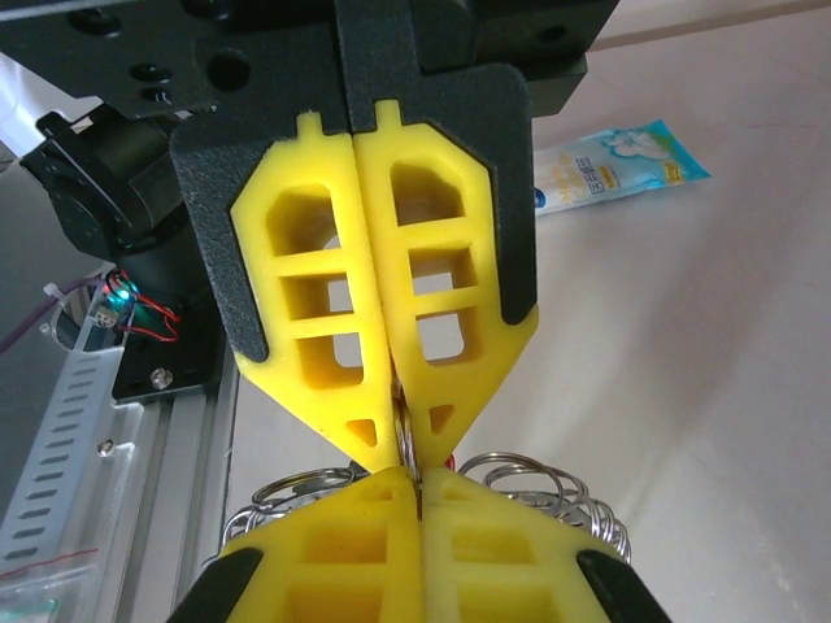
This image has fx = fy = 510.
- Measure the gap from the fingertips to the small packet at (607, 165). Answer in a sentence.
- From the end effector fingertips to the small packet at (607, 165) it is 14.6 inches.
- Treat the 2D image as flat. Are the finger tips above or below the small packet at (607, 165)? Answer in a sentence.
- The finger tips appear below the small packet at (607, 165) in the 2D image.
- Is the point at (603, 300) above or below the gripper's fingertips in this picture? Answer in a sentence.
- The point at (603, 300) appears above the gripper's fingertips in the picture.
